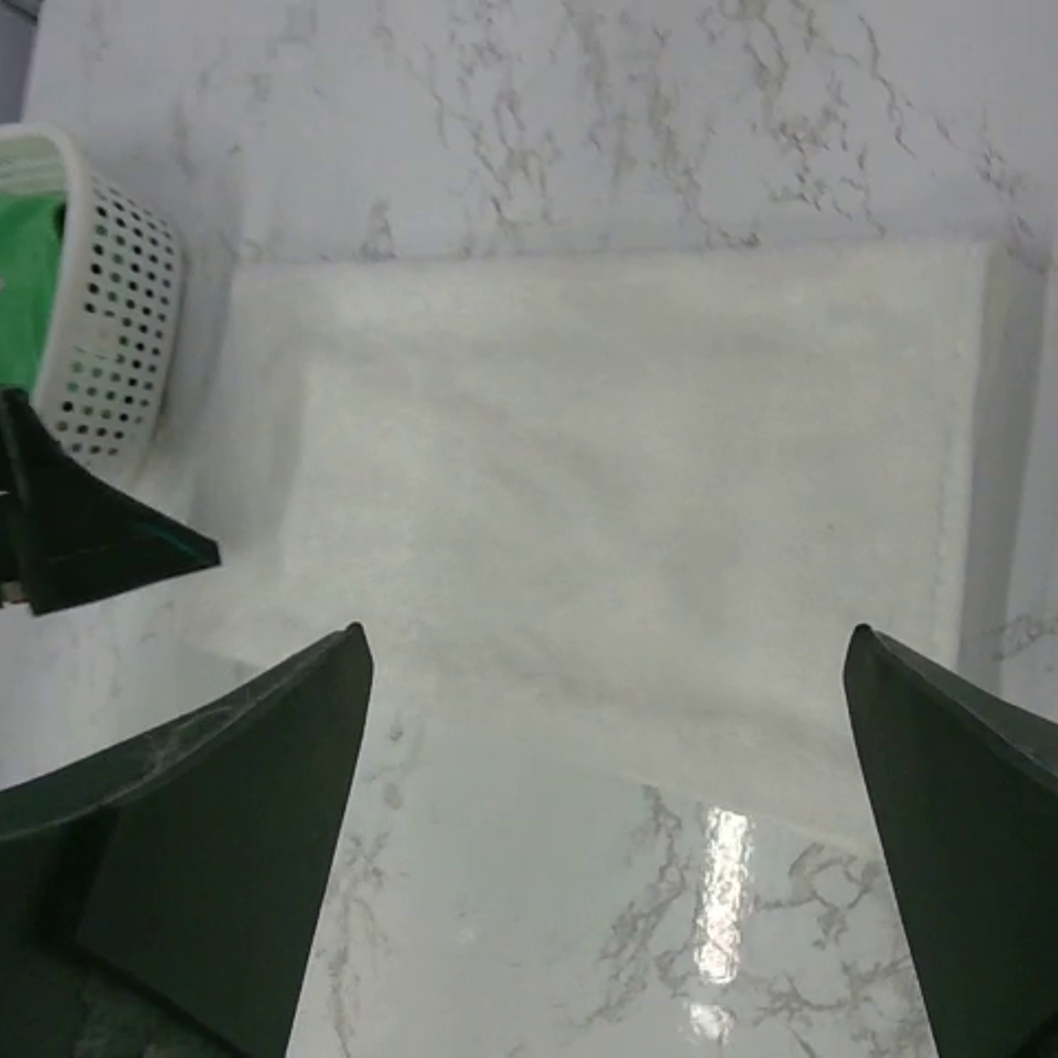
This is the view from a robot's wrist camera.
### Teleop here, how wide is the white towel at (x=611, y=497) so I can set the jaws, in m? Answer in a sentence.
From the image, the width of the white towel at (x=611, y=497) is estimated at 0.226 m.

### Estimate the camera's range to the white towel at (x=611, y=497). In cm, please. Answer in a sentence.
The white towel at (x=611, y=497) appears at a camera distance of 38.3 cm.

